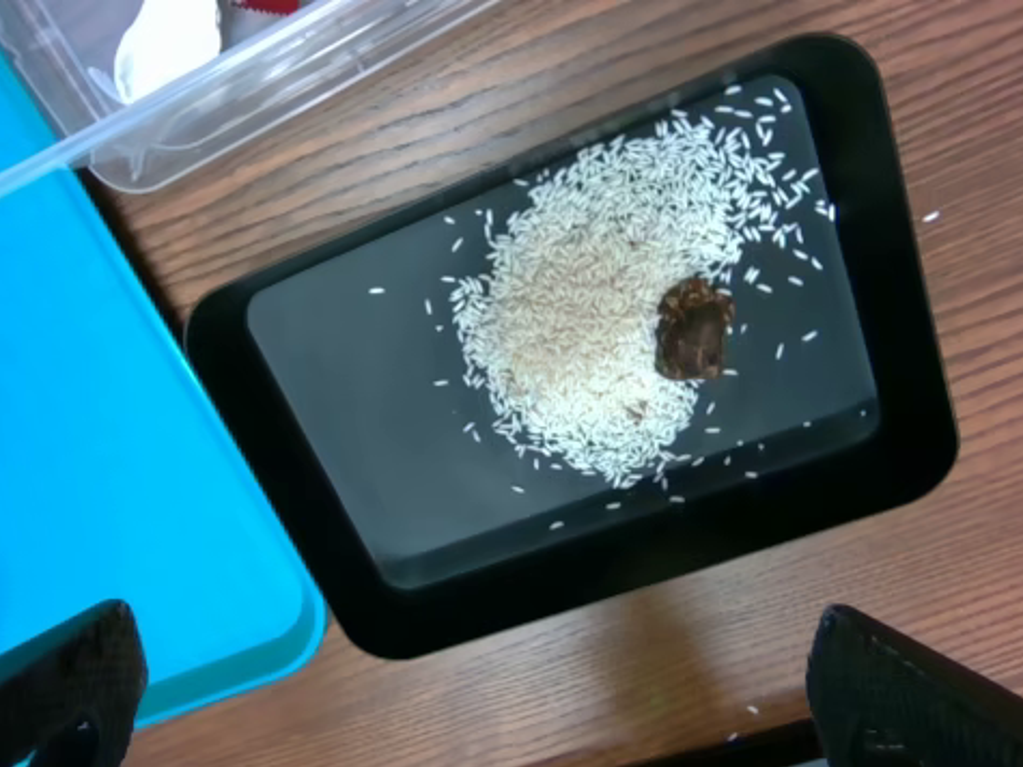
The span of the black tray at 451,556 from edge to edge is 195 millimeters.
